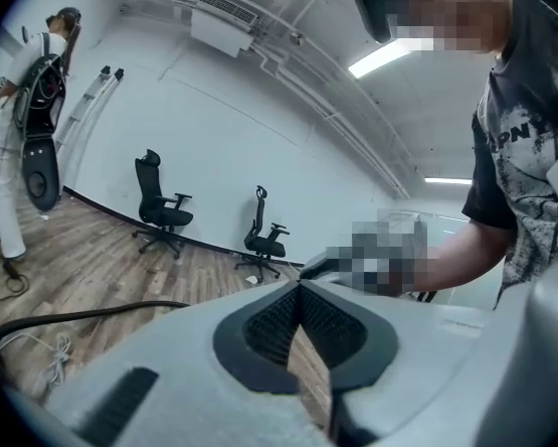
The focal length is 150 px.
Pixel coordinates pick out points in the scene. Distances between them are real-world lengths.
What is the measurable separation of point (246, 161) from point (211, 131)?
656mm

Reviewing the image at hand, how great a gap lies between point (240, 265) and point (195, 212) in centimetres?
95.3

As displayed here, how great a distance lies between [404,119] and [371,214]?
2.473 metres

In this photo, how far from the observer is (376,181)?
3456 mm

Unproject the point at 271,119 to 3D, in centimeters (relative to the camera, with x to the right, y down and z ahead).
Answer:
(-14.3, -162.2, 205.9)

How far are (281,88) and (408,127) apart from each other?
2.799 meters

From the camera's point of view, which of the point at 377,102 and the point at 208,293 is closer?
the point at 208,293

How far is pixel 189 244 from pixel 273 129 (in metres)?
2.139

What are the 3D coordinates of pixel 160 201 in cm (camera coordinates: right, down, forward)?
(-132.0, -21.0, 147.0)

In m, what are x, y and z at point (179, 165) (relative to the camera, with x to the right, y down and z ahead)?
(-1.338, -0.733, 1.762)

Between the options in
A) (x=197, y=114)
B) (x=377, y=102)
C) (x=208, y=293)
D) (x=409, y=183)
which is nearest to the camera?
(x=208, y=293)

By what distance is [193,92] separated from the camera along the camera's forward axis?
152.3cm

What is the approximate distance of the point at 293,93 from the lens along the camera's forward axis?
204.3cm

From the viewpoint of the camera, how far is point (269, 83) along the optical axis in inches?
73.01

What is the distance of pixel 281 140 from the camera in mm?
2216

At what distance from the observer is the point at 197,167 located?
6.121ft

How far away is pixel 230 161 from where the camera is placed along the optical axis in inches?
79.47

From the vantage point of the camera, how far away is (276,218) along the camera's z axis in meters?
2.531

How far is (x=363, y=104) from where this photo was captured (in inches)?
80.70

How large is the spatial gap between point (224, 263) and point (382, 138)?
12.638 ft

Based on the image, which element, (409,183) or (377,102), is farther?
(409,183)

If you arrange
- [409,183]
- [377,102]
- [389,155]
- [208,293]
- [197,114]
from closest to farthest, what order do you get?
[208,293] → [197,114] → [377,102] → [389,155] → [409,183]

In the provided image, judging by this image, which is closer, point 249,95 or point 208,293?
point 208,293
